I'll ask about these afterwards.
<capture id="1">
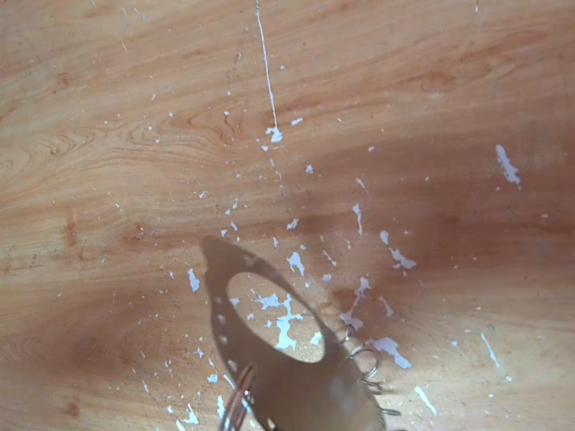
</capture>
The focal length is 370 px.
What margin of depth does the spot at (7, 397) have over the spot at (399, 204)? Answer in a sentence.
The extra depth of the spot at (7, 397) over the spot at (399, 204) is 83 millimetres.

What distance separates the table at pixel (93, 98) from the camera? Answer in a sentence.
The depth of the table at pixel (93, 98) is 417 millimetres.

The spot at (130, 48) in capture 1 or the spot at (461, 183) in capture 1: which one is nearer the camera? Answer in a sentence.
Of the spot at (461, 183) in capture 1 and the spot at (130, 48) in capture 1, the one nearer the lens is the spot at (461, 183) in capture 1.

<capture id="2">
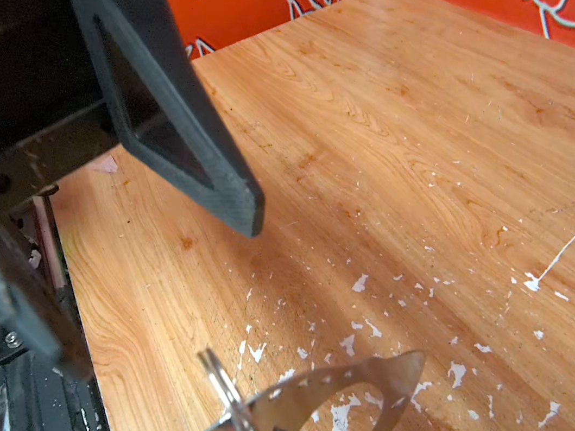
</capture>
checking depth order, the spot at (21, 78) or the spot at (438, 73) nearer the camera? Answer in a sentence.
The spot at (21, 78) and the spot at (438, 73) differ in depth, and the closer of them is the spot at (21, 78).

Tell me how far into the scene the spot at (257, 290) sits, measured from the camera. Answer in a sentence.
From the viewpoint of this photo, the spot at (257, 290) is 327 millimetres away.

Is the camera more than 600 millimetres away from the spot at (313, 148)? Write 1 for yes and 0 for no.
0

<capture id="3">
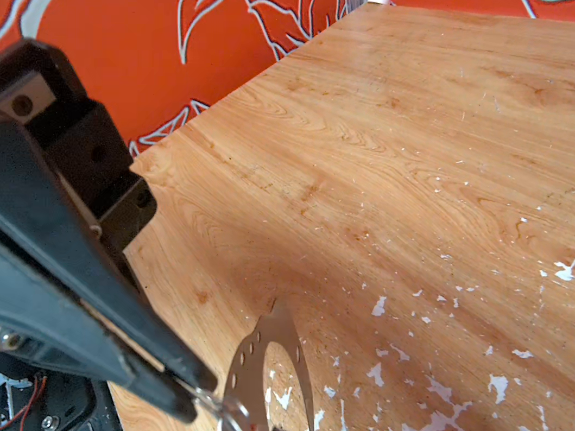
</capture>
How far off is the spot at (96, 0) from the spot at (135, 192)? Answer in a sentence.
The spot at (135, 192) and the spot at (96, 0) sit about 553 millimetres from each other.

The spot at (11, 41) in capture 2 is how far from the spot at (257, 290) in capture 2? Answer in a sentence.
The estimated distance from the spot at (11, 41) in capture 2 to the spot at (257, 290) in capture 2 is 260 millimetres.

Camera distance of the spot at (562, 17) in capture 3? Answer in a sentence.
In camera coordinates, the spot at (562, 17) in capture 3 has a depth of 572 millimetres.

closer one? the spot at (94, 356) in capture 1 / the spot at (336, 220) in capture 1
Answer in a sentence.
Comparing the spot at (94, 356) in capture 1 with the spot at (336, 220) in capture 1, the nearer to the camera is the spot at (336, 220) in capture 1.

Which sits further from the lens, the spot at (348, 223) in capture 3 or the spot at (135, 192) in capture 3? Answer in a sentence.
Of the spot at (135, 192) in capture 3 and the spot at (348, 223) in capture 3, the one with the larger depth is the spot at (348, 223) in capture 3.

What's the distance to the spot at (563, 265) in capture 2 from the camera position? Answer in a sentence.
Measured from the camera, the spot at (563, 265) in capture 2 is 328 millimetres away.

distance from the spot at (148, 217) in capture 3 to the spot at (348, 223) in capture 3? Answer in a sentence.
The distance separating the spot at (148, 217) in capture 3 and the spot at (348, 223) in capture 3 is roughly 267 millimetres.

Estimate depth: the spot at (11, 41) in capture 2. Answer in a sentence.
The depth at the spot at (11, 41) in capture 2 is 94 millimetres.

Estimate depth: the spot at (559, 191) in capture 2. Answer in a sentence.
The distance from the camera to the spot at (559, 191) in capture 2 is 384 millimetres.

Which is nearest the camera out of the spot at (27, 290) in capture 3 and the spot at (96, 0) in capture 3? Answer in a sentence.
Between the spot at (27, 290) in capture 3 and the spot at (96, 0) in capture 3, the lens is nearest to the spot at (27, 290) in capture 3.

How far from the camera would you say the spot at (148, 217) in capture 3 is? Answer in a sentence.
The spot at (148, 217) in capture 3 appears at a camera distance of 153 millimetres.

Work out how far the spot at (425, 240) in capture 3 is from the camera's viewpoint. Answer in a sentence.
From where the picture was taken, the spot at (425, 240) in capture 3 is about 350 millimetres away.

